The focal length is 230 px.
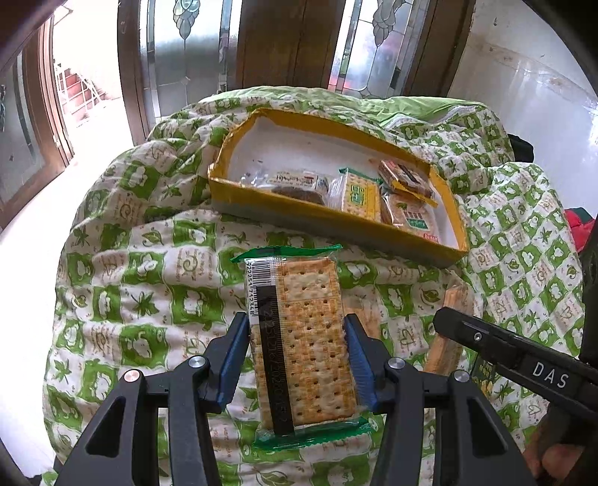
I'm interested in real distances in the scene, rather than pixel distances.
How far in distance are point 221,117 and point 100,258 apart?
23.1 centimetres

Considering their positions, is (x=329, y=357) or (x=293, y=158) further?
(x=293, y=158)

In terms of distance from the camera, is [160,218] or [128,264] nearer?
[128,264]

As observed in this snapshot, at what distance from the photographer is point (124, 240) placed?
18.3 centimetres

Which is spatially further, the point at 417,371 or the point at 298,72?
the point at 298,72

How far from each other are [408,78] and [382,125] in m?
0.67

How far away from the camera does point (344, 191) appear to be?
244mm

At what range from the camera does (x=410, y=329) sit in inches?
7.58

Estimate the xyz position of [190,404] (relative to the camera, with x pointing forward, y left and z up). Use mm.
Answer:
(53, 32, -44)

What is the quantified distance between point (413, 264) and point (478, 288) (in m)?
0.11

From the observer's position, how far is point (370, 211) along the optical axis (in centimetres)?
23.6

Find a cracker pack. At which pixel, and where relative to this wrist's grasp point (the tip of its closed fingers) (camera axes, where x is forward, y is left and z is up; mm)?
(307, 337), offset (-27, -6, -2)

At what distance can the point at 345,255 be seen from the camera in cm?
21.5

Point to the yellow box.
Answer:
[262, 209]

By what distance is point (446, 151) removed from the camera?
372mm

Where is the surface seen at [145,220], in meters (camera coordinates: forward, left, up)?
(0.206, 0.162, 0.040)

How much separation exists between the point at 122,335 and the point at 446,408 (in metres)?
0.21

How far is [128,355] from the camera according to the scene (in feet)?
0.44

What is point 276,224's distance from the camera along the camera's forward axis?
8.80 inches
